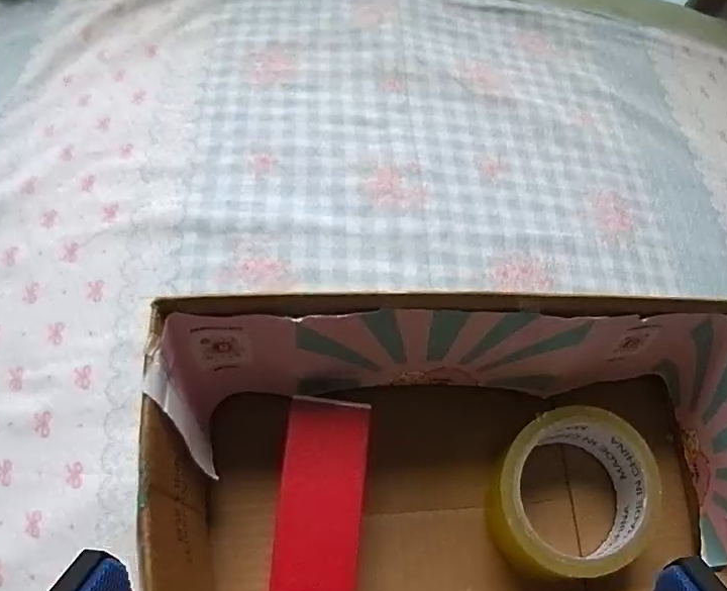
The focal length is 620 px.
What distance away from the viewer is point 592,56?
0.54 metres

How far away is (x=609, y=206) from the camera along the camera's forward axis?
1.479 ft

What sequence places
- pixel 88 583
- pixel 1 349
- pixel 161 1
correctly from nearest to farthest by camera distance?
pixel 88 583 → pixel 1 349 → pixel 161 1

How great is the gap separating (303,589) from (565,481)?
0.17 m

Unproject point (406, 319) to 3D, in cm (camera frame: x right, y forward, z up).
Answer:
(2.0, 29.3, -1.1)

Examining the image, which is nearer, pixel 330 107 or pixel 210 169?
pixel 210 169

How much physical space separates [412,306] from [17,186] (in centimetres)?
32.0

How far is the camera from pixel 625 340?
32.2cm

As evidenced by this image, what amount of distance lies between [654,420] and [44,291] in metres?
0.41

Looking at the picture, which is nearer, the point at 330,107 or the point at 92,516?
the point at 92,516

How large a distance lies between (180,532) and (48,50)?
0.45m

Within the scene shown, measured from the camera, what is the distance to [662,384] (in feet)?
1.23

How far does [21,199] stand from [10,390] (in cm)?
15.0

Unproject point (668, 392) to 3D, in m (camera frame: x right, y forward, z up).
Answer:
(0.201, 0.372, -0.059)

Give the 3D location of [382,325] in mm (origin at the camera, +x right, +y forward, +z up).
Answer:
(9, 296, -14)

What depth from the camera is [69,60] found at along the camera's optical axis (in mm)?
480

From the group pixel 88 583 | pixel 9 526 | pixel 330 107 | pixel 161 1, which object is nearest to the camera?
pixel 88 583

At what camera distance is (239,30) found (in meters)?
0.51

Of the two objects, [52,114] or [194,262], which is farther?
[52,114]

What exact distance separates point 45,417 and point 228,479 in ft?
0.40

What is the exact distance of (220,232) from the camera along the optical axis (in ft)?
1.33

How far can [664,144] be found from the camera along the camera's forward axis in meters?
0.50

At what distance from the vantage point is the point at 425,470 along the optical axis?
0.34m
